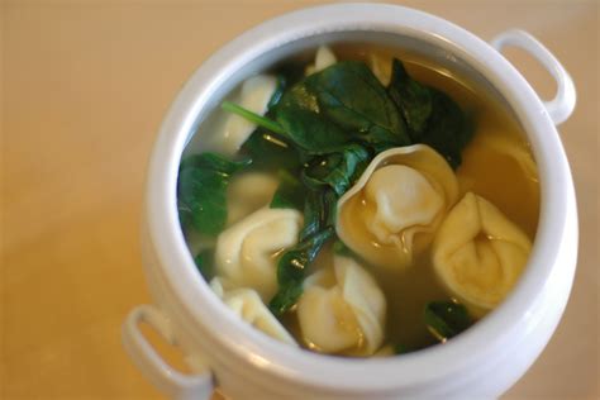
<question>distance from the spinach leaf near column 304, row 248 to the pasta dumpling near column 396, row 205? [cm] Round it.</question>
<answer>3 centimeters.</answer>
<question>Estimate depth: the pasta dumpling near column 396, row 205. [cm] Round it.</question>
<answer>39 centimeters.</answer>
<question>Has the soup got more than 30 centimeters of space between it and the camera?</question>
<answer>Yes.</answer>
